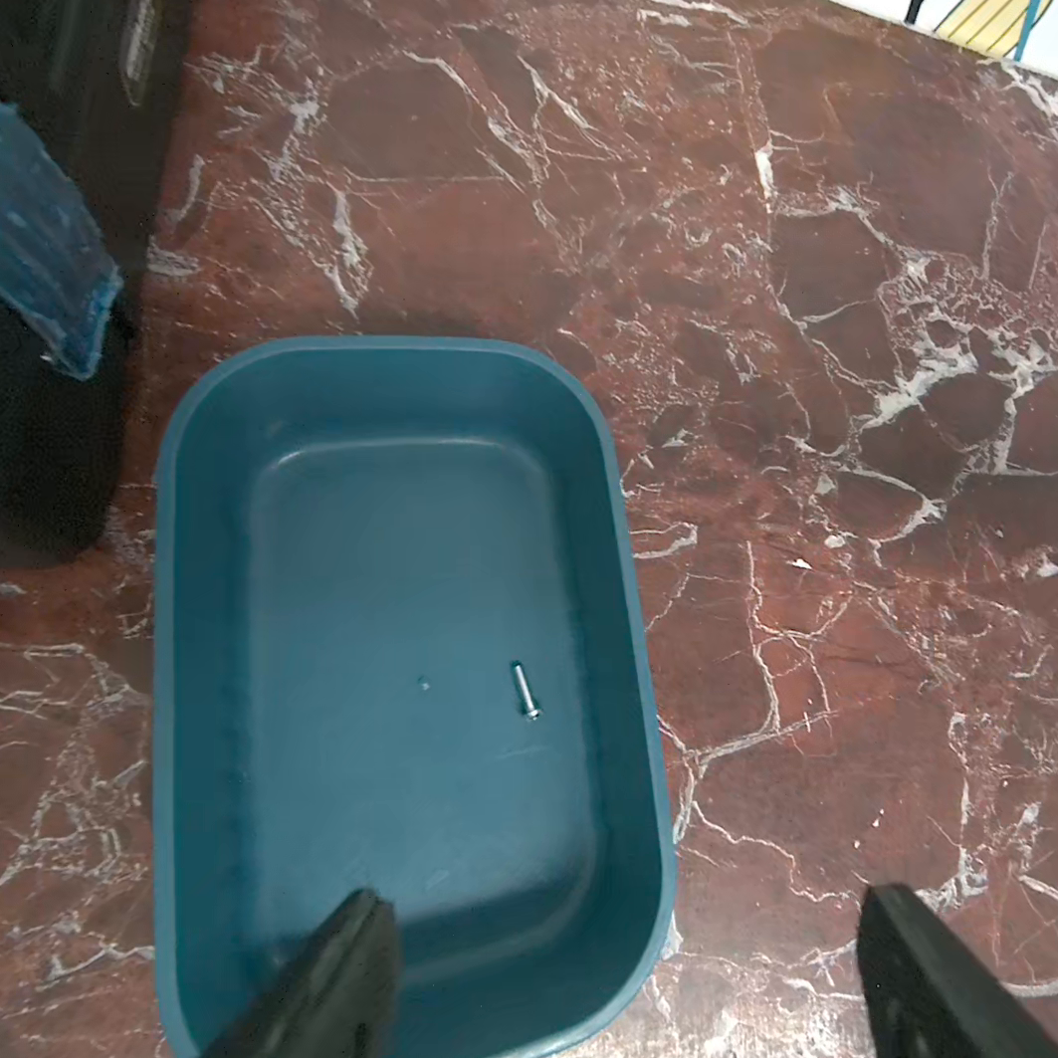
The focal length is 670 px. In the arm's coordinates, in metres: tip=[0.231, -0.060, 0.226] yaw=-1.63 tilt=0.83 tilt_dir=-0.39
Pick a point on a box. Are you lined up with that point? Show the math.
Box: pixel (196, 601)
Spot straight below the gripper: (463, 810)
Offset right in the image ≈ -0.102 m
Offset up in the image ≈ 0.070 m
Image right, in the arm's axes = (cos(yaw), sin(yaw)) = (cos(-1.63), sin(-1.63)) = (-0.059, -0.998)
Image up, in the arm's axes = (-sin(yaw), cos(yaw)) = (0.998, -0.059)
Move = offset right × image right + offset up × image up = -0.102 × (-0.059, -0.998) + 0.070 × (0.998, -0.059) = (0.076, 0.098) m
New position = tip + move = (0.231, -0.060) + (0.076, 0.098) = (0.307, 0.038) m
Distance to move = √(0.076² + 0.098²) = 0.124 m
Lined up (within 0.02 m)? 0.124 ≥ 0.02, so no
